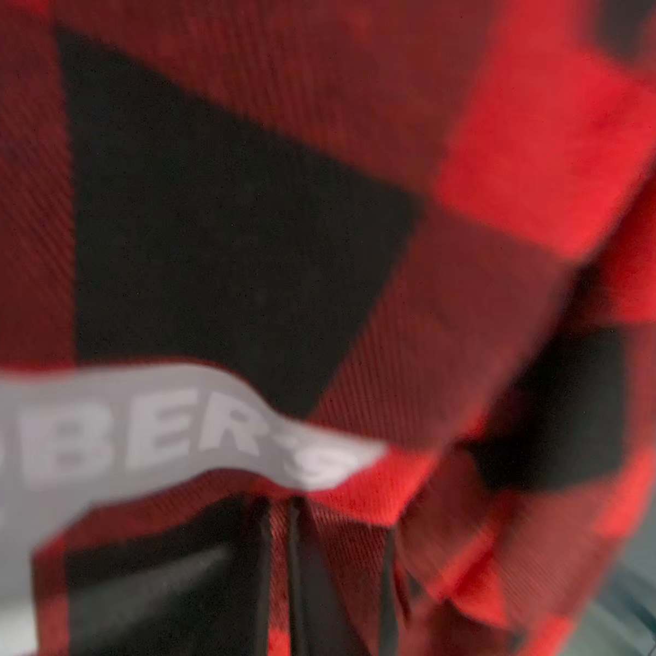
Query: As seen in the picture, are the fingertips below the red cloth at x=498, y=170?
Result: yes
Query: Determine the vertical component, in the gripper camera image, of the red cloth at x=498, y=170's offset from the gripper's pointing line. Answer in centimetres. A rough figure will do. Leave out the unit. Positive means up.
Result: 8
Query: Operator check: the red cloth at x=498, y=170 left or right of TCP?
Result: right
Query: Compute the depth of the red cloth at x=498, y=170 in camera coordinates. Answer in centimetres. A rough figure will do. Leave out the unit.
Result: 6
